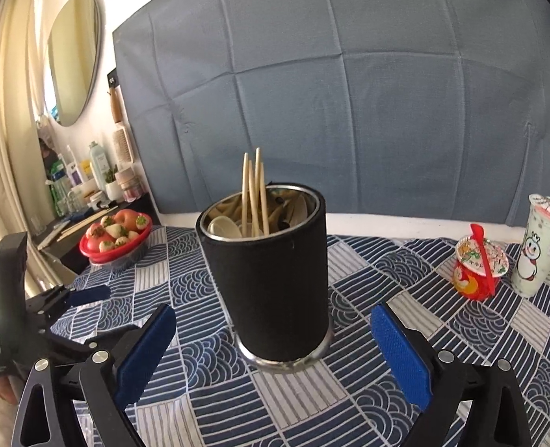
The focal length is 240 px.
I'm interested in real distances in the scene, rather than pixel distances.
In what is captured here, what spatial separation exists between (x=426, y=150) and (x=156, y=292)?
1.703 ft

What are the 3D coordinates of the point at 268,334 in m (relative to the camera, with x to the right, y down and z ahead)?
(-0.005, 0.096, 0.196)

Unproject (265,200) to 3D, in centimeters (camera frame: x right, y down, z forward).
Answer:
(-0.9, -2.2, 23.2)

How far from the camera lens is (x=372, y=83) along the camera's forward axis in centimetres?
32.8

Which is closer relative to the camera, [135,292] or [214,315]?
[214,315]

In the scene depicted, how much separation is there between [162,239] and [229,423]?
0.441 metres

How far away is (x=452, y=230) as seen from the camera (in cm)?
36.4

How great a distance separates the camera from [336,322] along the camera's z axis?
0.865ft

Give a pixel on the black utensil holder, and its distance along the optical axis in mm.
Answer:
[270, 275], 164 mm

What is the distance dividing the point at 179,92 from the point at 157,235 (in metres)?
0.340

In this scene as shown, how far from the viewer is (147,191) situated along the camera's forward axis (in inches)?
26.11

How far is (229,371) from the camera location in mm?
225

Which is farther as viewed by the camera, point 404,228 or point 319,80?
point 404,228

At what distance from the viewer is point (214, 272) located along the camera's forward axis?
18.7 centimetres

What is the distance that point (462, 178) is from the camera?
13.25 inches

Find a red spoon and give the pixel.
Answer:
(482,252)

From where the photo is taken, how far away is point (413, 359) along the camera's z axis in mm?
66

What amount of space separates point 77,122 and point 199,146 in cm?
62.9

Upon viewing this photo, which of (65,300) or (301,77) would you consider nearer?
(65,300)
